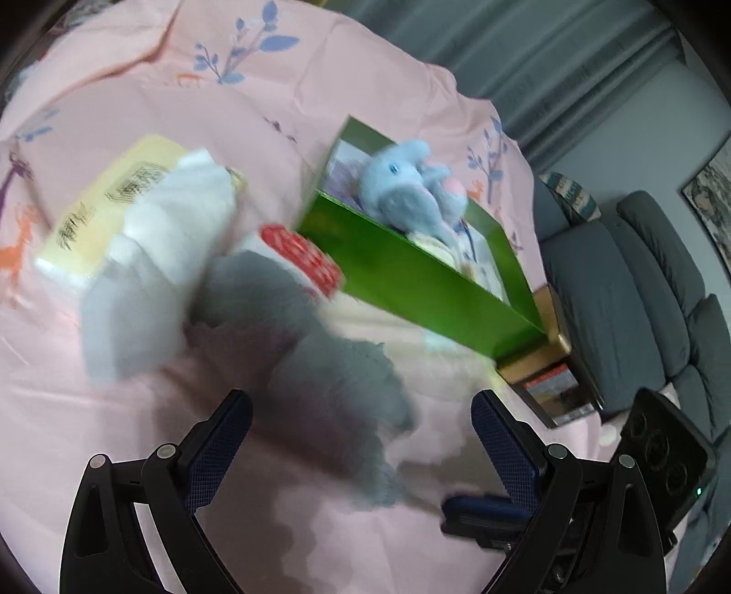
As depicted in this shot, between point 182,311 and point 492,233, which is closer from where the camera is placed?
point 182,311

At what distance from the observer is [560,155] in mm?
1038

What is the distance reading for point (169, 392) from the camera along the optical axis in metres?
0.115

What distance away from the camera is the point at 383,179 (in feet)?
0.692

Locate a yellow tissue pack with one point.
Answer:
(109,201)

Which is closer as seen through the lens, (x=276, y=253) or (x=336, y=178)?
(x=276, y=253)

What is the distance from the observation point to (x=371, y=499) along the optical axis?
14.0cm

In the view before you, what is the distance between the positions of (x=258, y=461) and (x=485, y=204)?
63.7 centimetres

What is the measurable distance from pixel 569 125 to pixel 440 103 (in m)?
1.057

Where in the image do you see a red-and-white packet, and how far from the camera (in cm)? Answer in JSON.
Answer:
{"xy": [304, 261], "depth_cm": 16.1}

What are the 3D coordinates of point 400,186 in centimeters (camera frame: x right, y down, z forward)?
(2.9, -9.8, 20.2)

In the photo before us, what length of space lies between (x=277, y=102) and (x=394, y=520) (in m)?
0.519

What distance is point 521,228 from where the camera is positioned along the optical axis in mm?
622

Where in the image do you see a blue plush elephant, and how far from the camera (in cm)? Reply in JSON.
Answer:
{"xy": [406, 188], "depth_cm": 19.8}

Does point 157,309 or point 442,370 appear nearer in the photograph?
point 157,309

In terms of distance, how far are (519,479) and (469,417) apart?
17.4 cm

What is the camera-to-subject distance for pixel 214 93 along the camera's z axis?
24.5 cm

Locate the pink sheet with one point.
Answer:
(114,457)

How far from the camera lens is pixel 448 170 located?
24.3cm

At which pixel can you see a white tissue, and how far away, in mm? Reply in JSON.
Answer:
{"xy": [182, 206], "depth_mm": 109}

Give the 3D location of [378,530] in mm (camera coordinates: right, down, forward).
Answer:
(9, 128, 130)

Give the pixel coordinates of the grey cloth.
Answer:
(315, 347)

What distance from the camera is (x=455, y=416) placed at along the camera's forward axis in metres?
0.219
